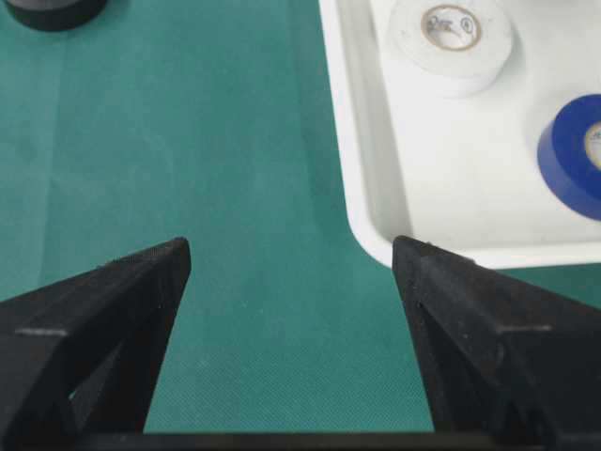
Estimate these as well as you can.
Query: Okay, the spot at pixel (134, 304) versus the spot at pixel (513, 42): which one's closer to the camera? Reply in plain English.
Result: When the spot at pixel (134, 304) and the spot at pixel (513, 42) are compared by distance to the camera, the closer is the spot at pixel (134, 304).
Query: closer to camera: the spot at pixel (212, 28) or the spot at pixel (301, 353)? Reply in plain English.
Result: In this photo, of the spot at pixel (212, 28) and the spot at pixel (301, 353), the one closer to the camera is the spot at pixel (301, 353).
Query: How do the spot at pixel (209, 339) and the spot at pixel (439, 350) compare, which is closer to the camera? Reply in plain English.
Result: Of the spot at pixel (209, 339) and the spot at pixel (439, 350), the camera is closer to the spot at pixel (439, 350).
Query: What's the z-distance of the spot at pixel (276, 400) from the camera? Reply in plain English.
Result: The spot at pixel (276, 400) appears at a camera distance of 28.8 cm.
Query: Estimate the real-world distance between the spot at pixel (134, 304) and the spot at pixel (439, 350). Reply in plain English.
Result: As the crow flies, the spot at pixel (134, 304) to the spot at pixel (439, 350) is 6.3 cm.
